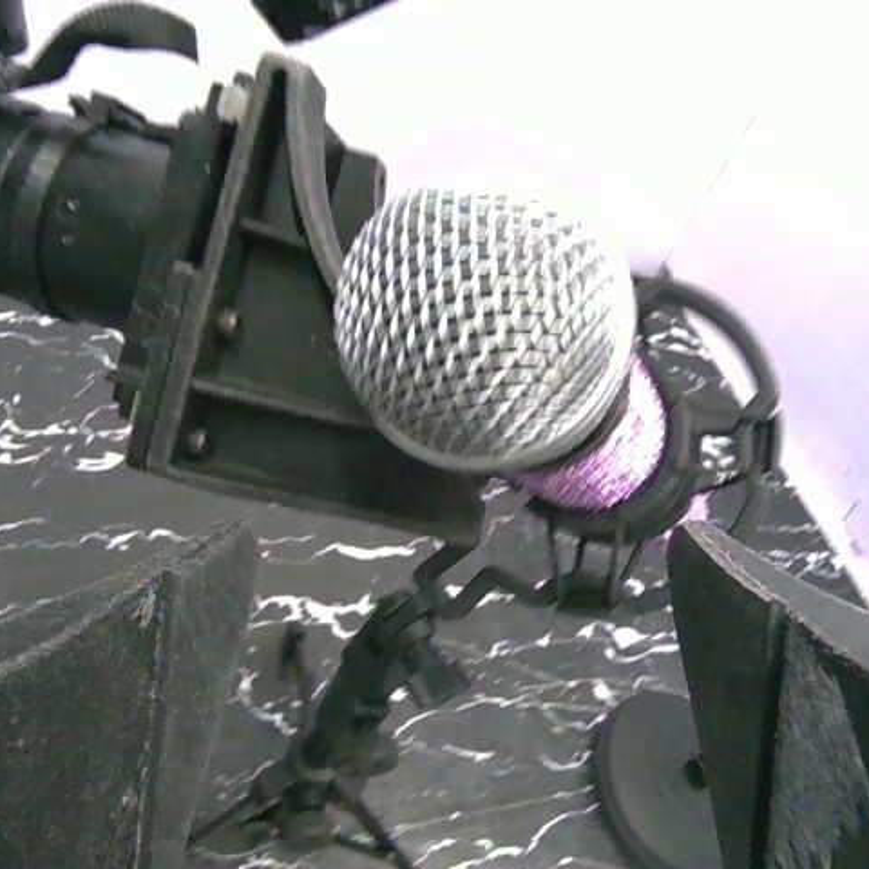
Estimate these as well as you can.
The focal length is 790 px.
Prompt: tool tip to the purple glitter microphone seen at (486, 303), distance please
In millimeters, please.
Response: ~46 mm

